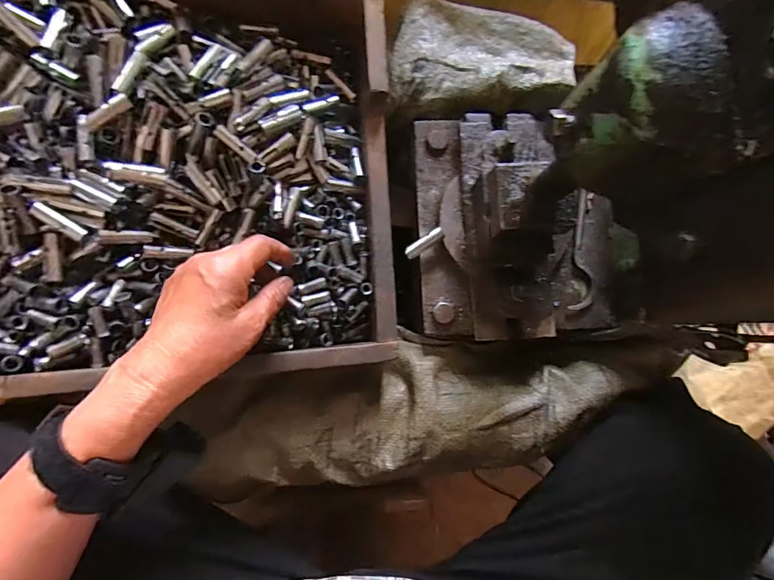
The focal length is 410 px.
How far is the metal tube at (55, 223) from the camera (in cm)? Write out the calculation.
Opposite edges: (30, 205), (86, 237)
True size ≈ 4.8 cm
Size in the image = sqrt((86 - 30)^2 + (237 - 205)^2) = 64 px
Depth = focal length * true size / size in the image = 410 * 4.8 / 64 = 30.8 cm
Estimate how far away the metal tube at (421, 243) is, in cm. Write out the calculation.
Opposite edges: (406, 256), (443, 231)
True size ≈ 4.1 cm
Size in the image = sqrt((443 - 406)^2 + (256 - 231)^2) = 45 px
Depth = focal length * true size / size in the image = 410 * 4.1 / 45 = 37.4 cm
